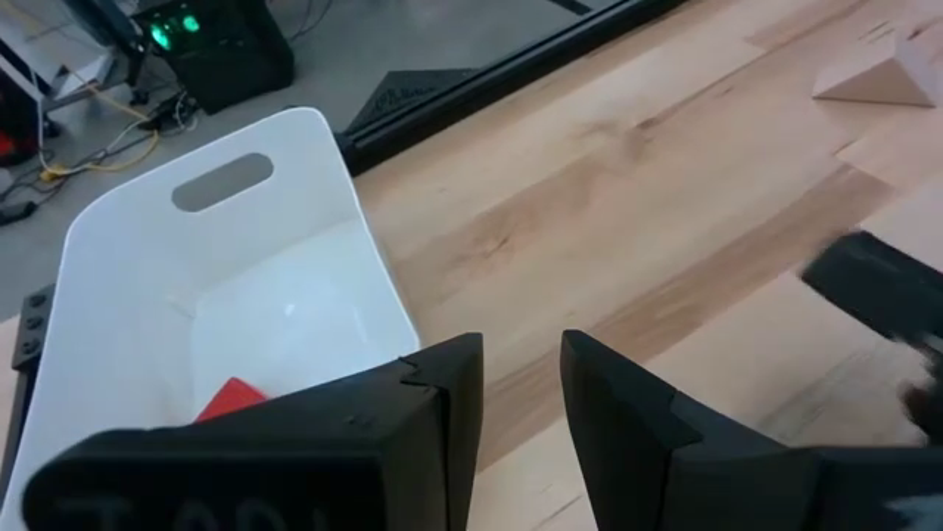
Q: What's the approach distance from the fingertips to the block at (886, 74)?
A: 7.4 inches
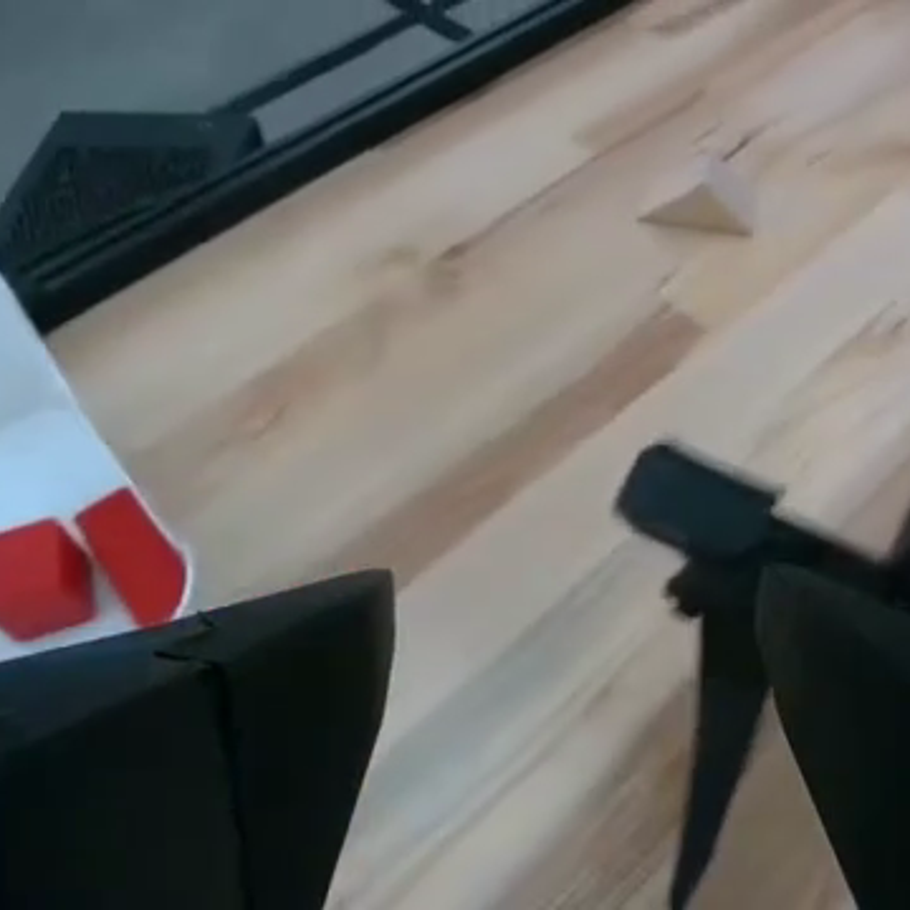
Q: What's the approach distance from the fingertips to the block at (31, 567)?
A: 6.3 inches
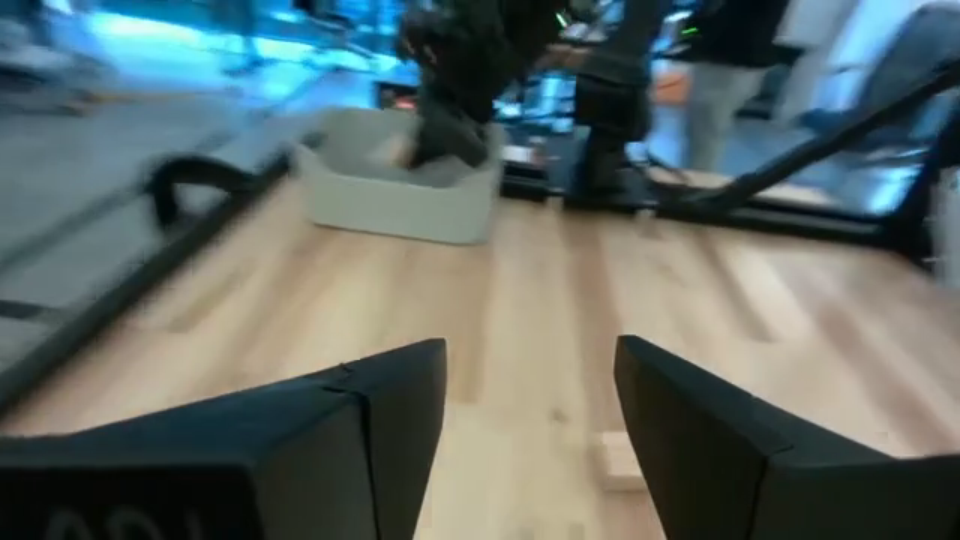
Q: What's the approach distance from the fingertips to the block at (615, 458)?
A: 4.8 inches
